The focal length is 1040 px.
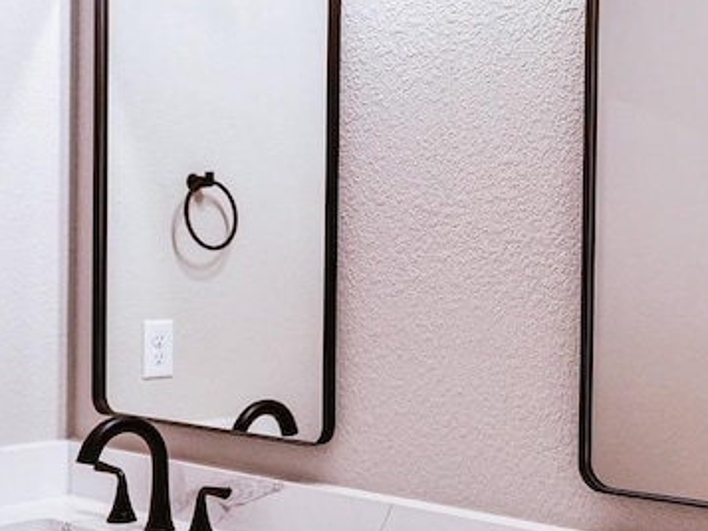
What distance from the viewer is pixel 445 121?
4.79 feet

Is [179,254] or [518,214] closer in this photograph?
[518,214]

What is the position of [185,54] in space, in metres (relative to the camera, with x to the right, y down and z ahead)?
(-0.29, -0.36, 1.83)

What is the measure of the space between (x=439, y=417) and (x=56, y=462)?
2.76ft

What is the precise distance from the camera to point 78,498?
193 centimetres

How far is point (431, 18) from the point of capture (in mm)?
1478

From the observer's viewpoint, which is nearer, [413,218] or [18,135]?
[413,218]

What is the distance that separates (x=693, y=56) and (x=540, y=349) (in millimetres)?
415

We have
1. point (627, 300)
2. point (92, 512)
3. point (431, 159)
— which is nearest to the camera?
point (627, 300)

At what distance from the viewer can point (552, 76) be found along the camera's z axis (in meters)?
1.34

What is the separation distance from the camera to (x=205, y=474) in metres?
1.72

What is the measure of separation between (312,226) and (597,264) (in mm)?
500

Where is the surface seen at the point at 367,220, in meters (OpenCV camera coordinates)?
(0.02, -0.07, 1.55)

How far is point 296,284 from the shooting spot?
1.63 m

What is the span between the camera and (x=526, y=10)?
1371 millimetres

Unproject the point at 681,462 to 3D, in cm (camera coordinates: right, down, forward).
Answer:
(39, 24, 120)

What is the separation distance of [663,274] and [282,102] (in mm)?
705

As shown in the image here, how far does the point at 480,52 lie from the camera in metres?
1.42

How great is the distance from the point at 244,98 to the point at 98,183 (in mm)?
377

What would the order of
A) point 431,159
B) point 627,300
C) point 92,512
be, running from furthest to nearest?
point 92,512 → point 431,159 → point 627,300

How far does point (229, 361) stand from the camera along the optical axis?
1.74 m

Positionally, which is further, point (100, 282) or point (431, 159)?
point (100, 282)

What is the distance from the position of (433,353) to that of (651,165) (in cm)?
42
